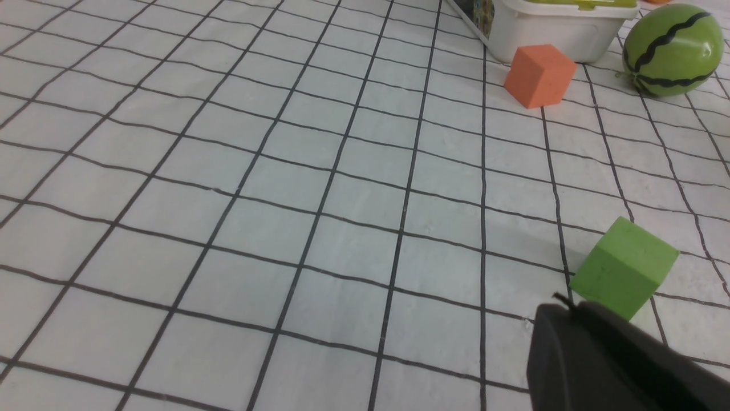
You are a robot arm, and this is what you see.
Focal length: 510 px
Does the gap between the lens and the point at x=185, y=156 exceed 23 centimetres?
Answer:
yep
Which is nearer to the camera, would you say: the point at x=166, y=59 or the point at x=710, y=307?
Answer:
the point at x=710, y=307
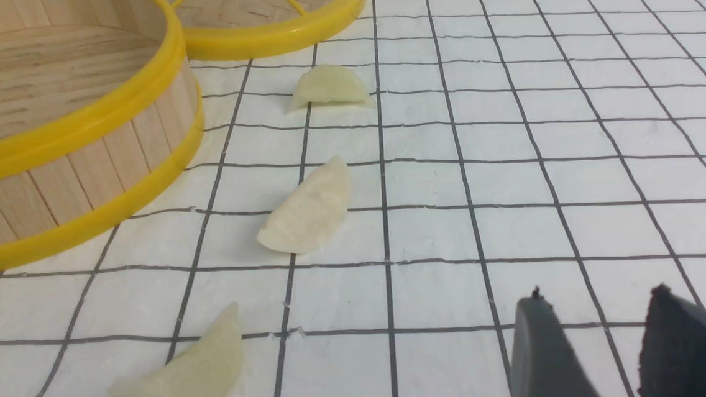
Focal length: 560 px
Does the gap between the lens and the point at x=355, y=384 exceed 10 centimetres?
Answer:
yep
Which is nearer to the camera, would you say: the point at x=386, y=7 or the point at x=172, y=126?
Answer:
the point at x=172, y=126
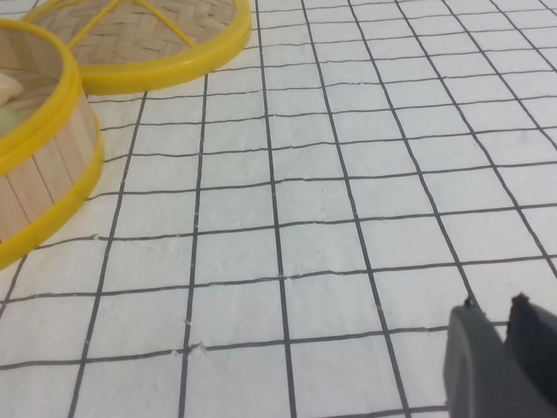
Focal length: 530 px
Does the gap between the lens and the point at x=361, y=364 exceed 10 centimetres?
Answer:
yep
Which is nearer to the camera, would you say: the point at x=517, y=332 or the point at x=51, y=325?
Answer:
the point at x=517, y=332
